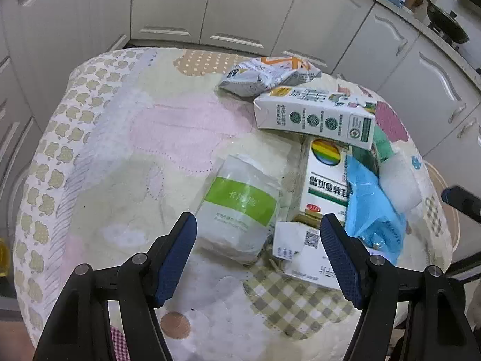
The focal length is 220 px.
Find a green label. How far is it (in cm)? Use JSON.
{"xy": [236, 195], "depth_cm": 15.4}
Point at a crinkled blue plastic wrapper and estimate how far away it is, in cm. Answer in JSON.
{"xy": [372, 219], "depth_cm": 15.7}
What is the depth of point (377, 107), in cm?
36.8
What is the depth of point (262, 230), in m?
0.15
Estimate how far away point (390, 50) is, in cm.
83.9
